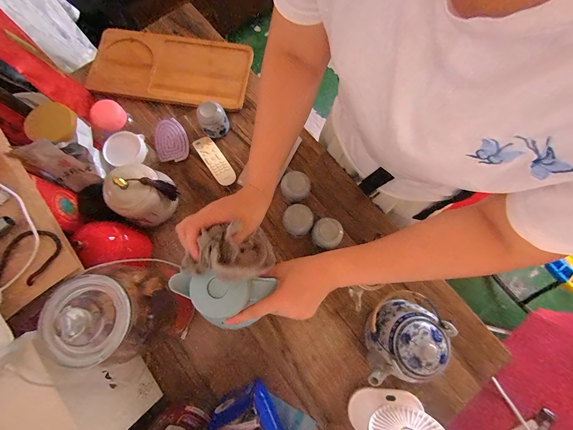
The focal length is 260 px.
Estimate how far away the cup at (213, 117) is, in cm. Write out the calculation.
Opposite edges: (204, 102), (222, 137)
Real size across the line of sight ≈ 9.4 cm
Apparent size = √((222 − 204)² + (137 − 102)²) = 39 px
Depth = focal length × real size / apparent size = 260 × 9.4 / 39 = 62.7 cm
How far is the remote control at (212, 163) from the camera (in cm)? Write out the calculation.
Opposite edges: (199, 138), (231, 184)
Real size across the line of sight ≈ 13.5 cm
Apparent size = √((231 − 199)² + (184 − 138)²) = 56 px
Depth = focal length × real size / apparent size = 260 × 13.5 / 56 = 62.7 cm
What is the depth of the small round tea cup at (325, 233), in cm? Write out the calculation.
Opposite edges: (327, 217), (327, 250)
Real size across the line of sight ≈ 6.7 cm
Apparent size = 250 − 217 = 33 px
Depth = focal length × real size / apparent size = 260 × 6.7 / 33 = 52.8 cm
